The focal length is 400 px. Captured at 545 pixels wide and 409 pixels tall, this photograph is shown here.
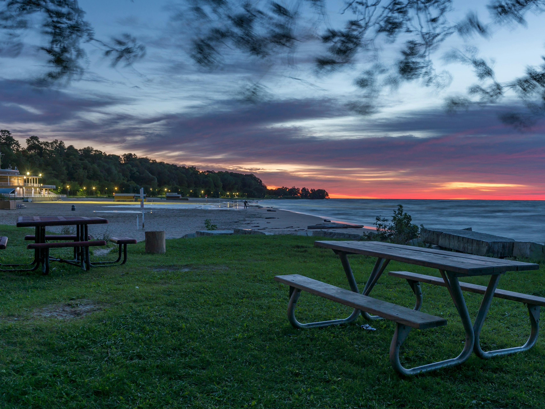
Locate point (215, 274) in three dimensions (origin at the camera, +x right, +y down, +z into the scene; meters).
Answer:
(-0.96, 1.18, 6.67)

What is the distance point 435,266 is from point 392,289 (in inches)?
119

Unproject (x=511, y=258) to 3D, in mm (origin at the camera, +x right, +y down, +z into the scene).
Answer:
(5515, 1248, 9059)

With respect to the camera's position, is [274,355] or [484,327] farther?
[484,327]

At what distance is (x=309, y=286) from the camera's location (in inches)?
145

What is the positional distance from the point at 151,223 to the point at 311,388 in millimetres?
19954

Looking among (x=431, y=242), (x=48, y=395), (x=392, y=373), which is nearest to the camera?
(x=48, y=395)

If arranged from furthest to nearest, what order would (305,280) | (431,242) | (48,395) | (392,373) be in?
(431,242), (305,280), (392,373), (48,395)

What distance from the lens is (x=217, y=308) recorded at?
4.55 metres

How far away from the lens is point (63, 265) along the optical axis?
7.02m

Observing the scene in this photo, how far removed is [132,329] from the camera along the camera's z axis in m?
3.74

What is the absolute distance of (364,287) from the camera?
5.72 metres

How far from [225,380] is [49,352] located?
1.48 meters

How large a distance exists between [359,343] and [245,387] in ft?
4.26

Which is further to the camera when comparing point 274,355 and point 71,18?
point 71,18

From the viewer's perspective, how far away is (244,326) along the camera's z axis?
155 inches

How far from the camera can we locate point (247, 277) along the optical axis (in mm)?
6453

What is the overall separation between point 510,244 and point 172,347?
28.8 ft

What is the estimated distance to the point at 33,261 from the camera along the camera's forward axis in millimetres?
6898

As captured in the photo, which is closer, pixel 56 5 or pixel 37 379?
pixel 37 379

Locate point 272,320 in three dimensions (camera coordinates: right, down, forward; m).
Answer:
(0.01, 1.22, 4.15)

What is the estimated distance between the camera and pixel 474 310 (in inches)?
189

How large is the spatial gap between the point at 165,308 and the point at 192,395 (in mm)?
1957
